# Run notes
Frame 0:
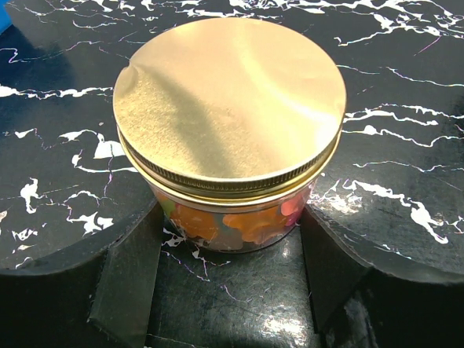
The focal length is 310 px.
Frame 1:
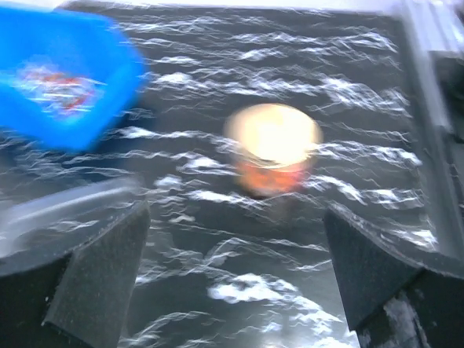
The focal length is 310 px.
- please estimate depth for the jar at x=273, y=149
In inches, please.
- Seen from the camera, the jar at x=273, y=149 lies at a depth of 11.6 in.
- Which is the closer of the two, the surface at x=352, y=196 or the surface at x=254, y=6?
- Measured from the camera, the closer of the surface at x=352, y=196 and the surface at x=254, y=6 is the surface at x=352, y=196.
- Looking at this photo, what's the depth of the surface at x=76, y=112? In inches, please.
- From where the picture was taken, the surface at x=76, y=112 is about 16.9 in away.
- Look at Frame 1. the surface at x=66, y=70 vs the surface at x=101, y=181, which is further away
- Comparing the surface at x=66, y=70 with the surface at x=101, y=181, the object at greater depth is the surface at x=66, y=70.
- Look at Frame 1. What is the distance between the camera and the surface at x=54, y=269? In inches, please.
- As far as I can tell, the surface at x=54, y=269 is 2.9 in from the camera.
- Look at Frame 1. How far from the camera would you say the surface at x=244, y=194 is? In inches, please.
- From the lens, the surface at x=244, y=194 is about 13.7 in away.
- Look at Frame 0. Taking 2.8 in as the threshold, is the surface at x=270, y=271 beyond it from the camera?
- Yes.
